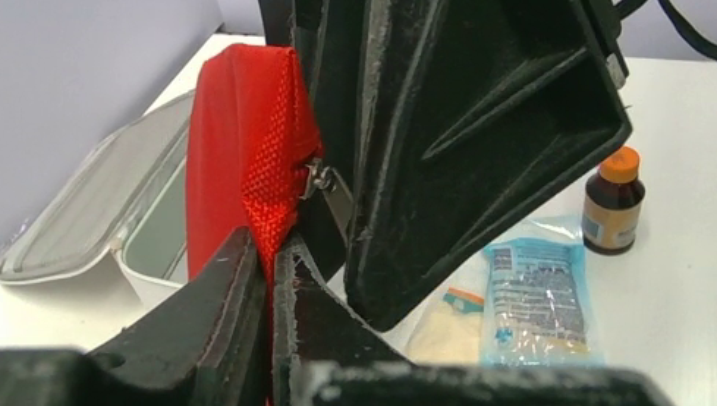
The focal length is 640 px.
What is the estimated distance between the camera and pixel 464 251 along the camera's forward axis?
0.479 feet

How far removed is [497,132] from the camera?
153 mm

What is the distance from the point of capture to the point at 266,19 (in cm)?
17.9

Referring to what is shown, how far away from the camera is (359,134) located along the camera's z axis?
139 mm

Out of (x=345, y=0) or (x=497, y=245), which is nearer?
(x=345, y=0)

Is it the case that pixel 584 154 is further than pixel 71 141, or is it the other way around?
pixel 71 141

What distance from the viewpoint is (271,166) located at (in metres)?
0.125

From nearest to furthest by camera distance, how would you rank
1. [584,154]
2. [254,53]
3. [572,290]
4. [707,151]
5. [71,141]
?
1. [254,53]
2. [584,154]
3. [572,290]
4. [707,151]
5. [71,141]

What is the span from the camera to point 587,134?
0.159m

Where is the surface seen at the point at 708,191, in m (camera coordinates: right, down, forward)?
(0.320, -0.012, 0.618)

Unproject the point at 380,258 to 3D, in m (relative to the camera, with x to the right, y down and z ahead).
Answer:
(0.004, 0.011, 0.132)

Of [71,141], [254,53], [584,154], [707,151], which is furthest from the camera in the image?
[71,141]

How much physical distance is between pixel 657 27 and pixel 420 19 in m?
0.735

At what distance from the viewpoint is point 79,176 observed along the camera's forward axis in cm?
72.6

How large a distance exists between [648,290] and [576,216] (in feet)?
0.291

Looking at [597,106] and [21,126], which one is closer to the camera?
[597,106]

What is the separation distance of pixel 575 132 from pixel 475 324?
1.321 feet

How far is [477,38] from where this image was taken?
0.150 metres

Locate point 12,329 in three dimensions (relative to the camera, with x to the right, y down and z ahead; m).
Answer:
(-0.348, 0.127, 0.611)

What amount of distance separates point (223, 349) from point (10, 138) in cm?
70.0

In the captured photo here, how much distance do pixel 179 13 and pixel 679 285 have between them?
71.9 cm

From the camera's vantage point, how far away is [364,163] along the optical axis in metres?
0.136

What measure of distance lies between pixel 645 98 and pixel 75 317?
0.642 metres
